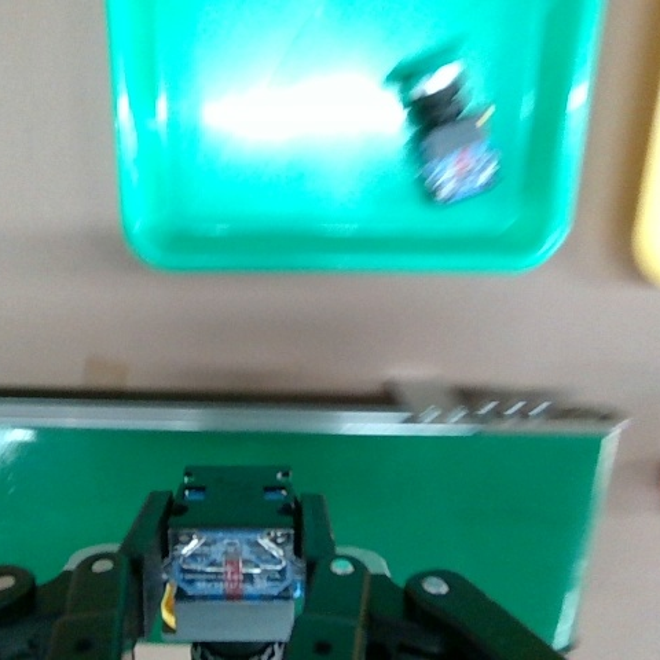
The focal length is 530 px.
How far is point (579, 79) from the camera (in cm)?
27.7
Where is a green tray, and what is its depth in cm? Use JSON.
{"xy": [263, 134], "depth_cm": 30.8}
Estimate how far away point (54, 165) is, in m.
0.316
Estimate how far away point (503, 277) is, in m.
0.330
